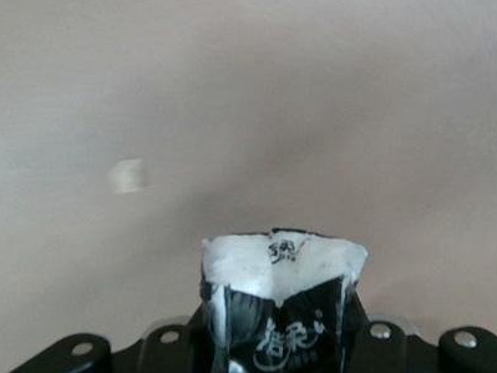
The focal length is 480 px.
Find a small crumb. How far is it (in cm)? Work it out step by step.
Position in the image: (127, 176)
Edges: (108, 178), (145, 174)
Span in the image = sqrt((145 - 108)^2 + (178 - 174)^2) = 37 px
True span: about 2.1 cm
Distance = focal length * true span / span in the image = 480 * 2.1 / 37 = 27.2 cm
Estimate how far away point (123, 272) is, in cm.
27.4
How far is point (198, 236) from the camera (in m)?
0.266
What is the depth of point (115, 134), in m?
0.256
